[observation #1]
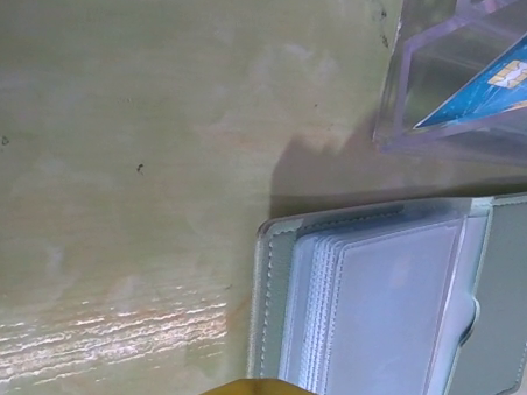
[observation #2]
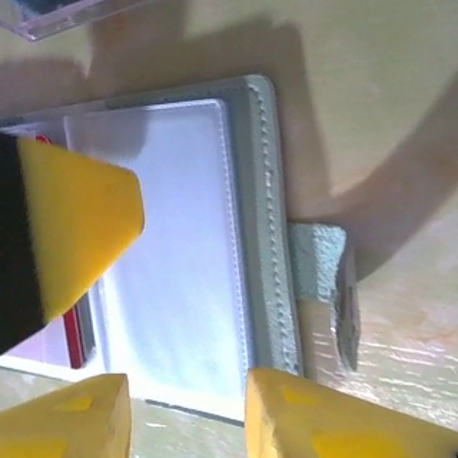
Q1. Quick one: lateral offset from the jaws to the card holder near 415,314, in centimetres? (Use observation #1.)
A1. 5.4 to the right

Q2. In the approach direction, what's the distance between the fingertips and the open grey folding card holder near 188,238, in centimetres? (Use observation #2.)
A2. 7.4

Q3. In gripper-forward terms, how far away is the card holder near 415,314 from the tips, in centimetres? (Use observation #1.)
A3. 5.6

